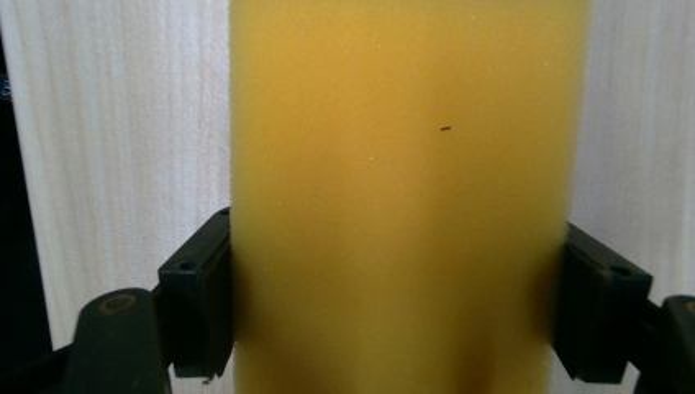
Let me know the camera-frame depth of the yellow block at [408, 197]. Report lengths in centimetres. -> Close to 5.9 cm.
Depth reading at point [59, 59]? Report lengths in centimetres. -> Roughly 10.4 cm from the viewpoint.
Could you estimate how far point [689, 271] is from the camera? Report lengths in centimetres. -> 11.4 cm from the camera.
